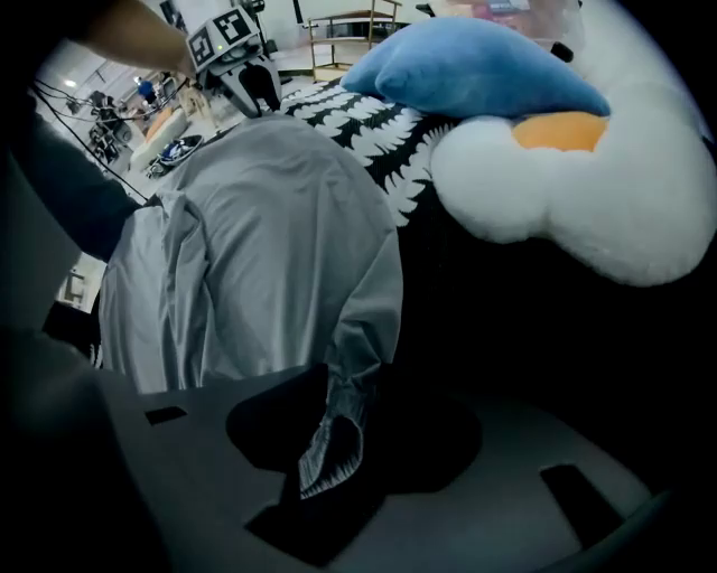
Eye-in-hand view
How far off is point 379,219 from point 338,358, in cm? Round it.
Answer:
11 cm
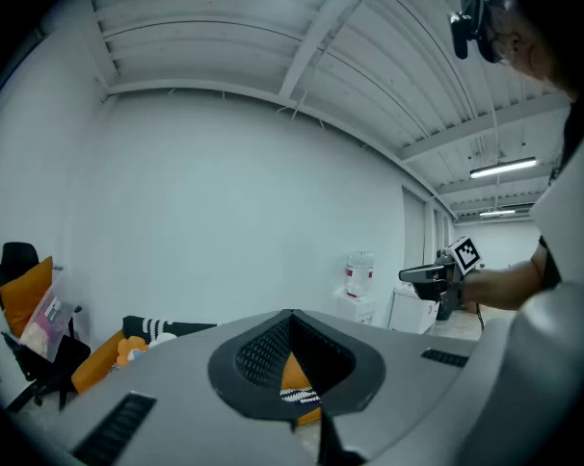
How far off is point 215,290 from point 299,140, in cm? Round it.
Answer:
166 cm
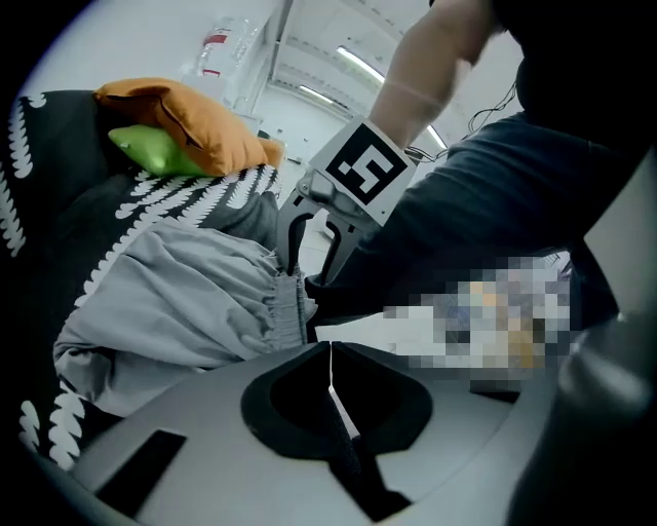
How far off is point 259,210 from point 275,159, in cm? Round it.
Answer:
41 cm
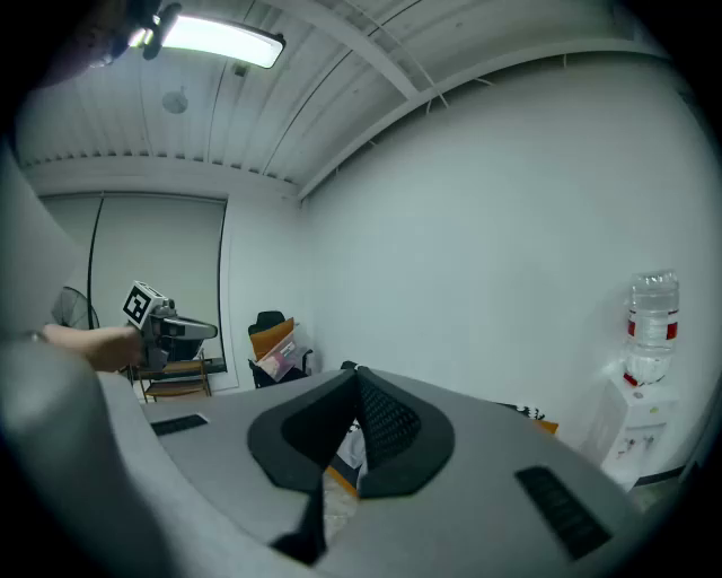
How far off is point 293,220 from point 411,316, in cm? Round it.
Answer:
212 cm
